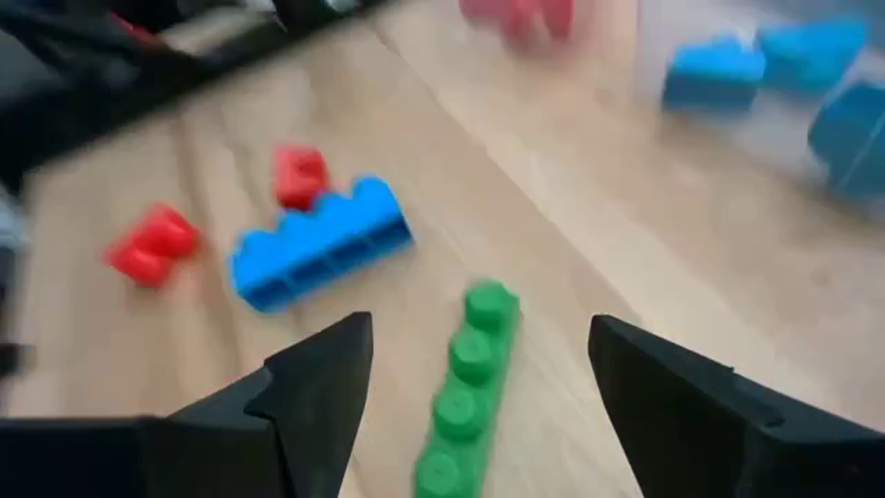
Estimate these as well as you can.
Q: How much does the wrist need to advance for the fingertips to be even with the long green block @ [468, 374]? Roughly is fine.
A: Approx. 11 cm.
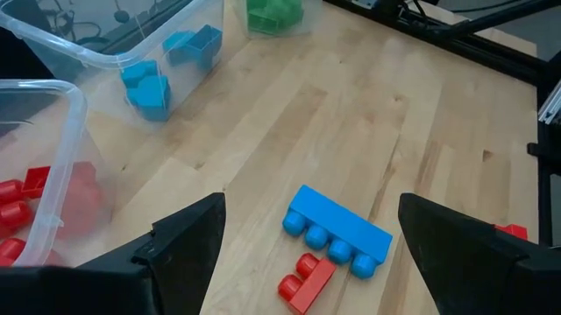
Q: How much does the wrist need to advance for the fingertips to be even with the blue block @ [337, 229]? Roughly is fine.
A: Approx. 20 cm.
